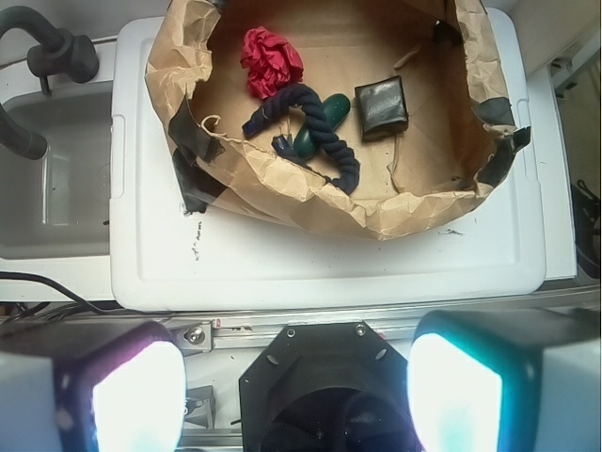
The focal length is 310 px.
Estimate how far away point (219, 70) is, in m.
0.30
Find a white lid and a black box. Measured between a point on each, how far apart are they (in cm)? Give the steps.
White lid: pixel (329, 263), depth ~ 28.6 cm
Black box: pixel (381, 105), depth ~ 27.3 cm
Offset across the image ~ 14.8 cm
Depth offset = 28.6 - 27.3 = 1.3 cm
Straight-line distance = sqrt(offset across the image**2 + depth offset**2) = sqrt(14.8**2 + 1.3**2) = 14.9 cm
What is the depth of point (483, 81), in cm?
18.6
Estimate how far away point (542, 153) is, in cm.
28.8
